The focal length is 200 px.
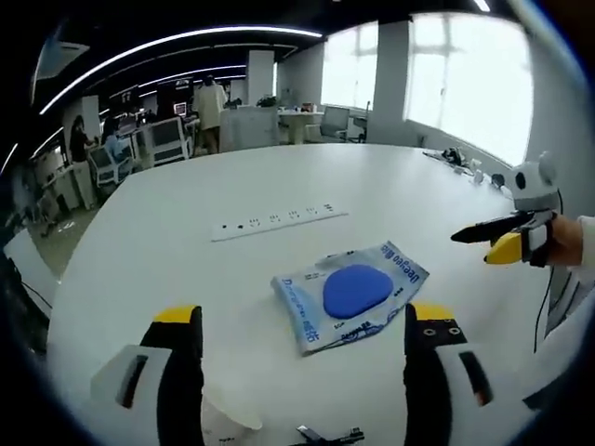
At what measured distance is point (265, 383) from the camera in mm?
153

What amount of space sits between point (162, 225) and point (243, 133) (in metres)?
1.233

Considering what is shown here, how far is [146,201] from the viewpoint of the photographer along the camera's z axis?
442 millimetres

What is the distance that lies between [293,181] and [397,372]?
0.511m

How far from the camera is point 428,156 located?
1071 mm

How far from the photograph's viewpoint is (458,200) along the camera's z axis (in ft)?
1.820

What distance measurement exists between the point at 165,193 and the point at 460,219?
0.880 metres

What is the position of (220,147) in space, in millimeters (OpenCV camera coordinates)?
(-627, -549, 1306)

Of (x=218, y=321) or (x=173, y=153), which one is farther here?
(x=173, y=153)

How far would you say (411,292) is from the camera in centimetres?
24.4

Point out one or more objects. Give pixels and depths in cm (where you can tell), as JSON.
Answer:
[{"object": "white power strip", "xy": [279, 221], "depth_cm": 39.3}, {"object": "white scrap", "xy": [228, 419]}, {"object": "round white table", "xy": [186, 269], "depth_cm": 27.2}]

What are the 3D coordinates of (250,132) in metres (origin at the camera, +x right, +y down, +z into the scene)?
(-0.422, -0.688, 1.387)

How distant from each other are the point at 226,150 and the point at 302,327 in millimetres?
1438

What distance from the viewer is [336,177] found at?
1.957 ft

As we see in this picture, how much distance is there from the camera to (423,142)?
6.722ft

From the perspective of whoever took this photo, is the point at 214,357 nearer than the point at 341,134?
Yes

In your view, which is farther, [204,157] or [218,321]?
[204,157]

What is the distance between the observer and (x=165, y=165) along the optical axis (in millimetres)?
691
